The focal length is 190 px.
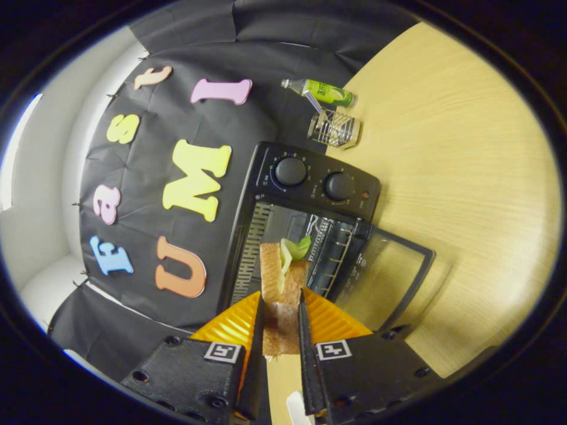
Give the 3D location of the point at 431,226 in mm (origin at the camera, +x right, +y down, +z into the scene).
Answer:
(161, 17, 159)

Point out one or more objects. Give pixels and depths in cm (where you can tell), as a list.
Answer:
- small wire-mesh metal basket (333, 129)
- pale wood-grain bench (459, 177)
- green plastic bottle (324, 92): 39.3 cm
- plain white wall (51, 195)

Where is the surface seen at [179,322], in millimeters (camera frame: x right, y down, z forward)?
(-542, 655, 708)

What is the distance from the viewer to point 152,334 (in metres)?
0.68

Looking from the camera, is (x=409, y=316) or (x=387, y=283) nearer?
(x=409, y=316)

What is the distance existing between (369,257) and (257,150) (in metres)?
0.23

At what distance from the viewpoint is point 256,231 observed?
0.763 feet

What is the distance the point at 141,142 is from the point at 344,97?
38.31 inches

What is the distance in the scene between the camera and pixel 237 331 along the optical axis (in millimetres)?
79

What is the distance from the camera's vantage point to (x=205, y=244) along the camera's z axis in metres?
0.75

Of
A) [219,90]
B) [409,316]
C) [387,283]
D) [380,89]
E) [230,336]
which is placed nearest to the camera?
[230,336]

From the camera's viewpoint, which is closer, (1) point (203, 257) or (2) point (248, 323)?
(2) point (248, 323)

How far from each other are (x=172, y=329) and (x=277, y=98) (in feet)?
4.70

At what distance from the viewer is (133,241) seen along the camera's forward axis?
744 mm

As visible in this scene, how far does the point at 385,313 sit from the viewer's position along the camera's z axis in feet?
0.57

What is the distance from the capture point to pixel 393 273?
195 mm

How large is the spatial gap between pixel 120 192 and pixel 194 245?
583 millimetres

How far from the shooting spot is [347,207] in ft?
0.79
